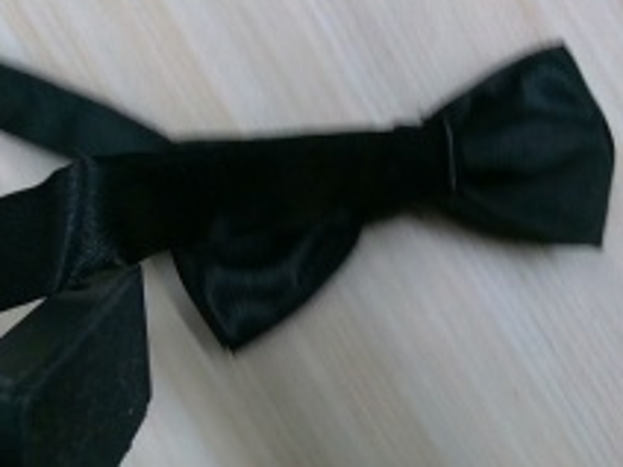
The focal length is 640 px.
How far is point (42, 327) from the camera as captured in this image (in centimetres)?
7.7

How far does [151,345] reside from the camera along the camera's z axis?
144 mm

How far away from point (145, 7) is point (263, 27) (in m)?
0.028

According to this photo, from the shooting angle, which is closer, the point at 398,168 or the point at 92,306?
the point at 92,306

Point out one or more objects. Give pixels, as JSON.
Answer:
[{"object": "bow tie", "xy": [301, 204]}]

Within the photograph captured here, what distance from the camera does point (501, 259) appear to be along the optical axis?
6.06 inches

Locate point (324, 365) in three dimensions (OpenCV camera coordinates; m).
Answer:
(0.003, 0.031, 0.147)

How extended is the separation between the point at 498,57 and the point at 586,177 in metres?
0.037

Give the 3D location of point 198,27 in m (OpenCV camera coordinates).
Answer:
(-0.027, -0.048, 0.154)

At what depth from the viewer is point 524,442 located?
15.0 centimetres

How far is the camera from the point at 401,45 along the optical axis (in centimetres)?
15.8

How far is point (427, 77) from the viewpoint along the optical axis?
158 mm

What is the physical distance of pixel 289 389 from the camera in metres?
0.146

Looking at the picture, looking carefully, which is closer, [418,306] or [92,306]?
[92,306]

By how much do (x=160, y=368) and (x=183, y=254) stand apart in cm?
2.7

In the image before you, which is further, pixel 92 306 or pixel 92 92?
pixel 92 92

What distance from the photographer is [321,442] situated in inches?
5.71

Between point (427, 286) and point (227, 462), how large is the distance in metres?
0.061
